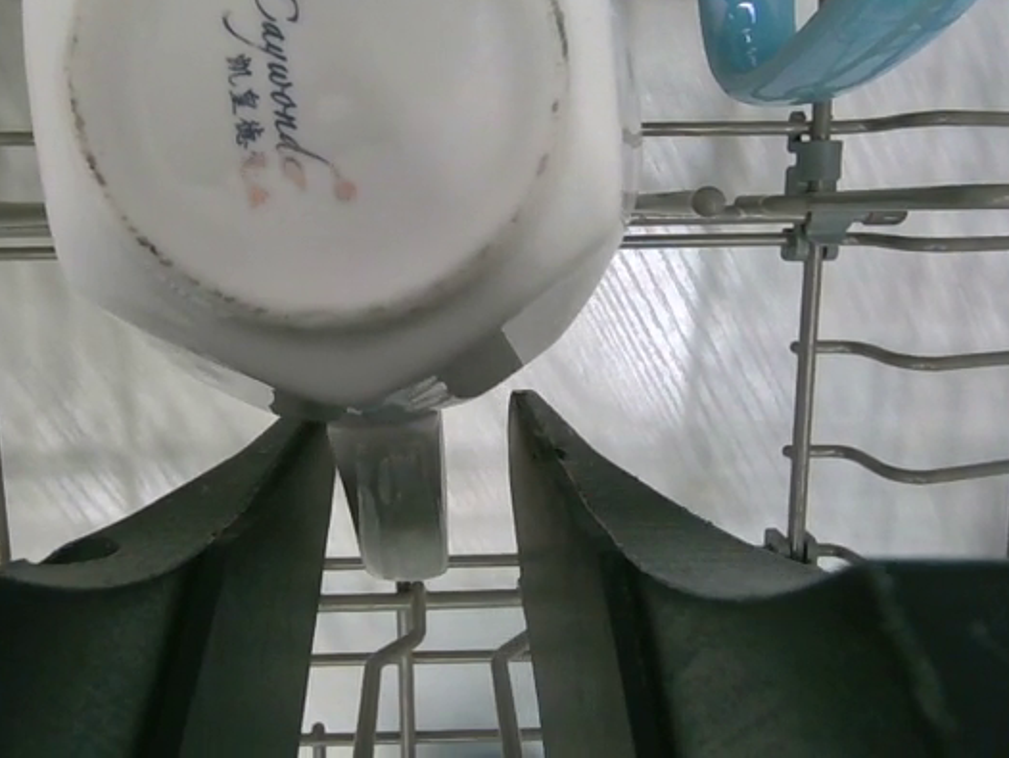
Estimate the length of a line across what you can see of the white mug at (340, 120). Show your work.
Real size ~ 5.7 cm
Opposite edges: (32, 124), (617, 118)
Size in the image = sqrt((617 - 32)**2 + (124 - 118)**2) = 585 px
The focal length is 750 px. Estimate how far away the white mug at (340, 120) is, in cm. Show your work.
Depth = focal length * real size / size in the image = 750 * 5.7 / 585 = 7.3 cm
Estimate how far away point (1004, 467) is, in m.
0.213
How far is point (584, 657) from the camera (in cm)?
8.1
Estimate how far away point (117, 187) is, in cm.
7.1
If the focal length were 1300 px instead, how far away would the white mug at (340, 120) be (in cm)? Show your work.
Depth = focal length * real size / size in the image = 1300 * 5.7 / 585 = 12.7 cm
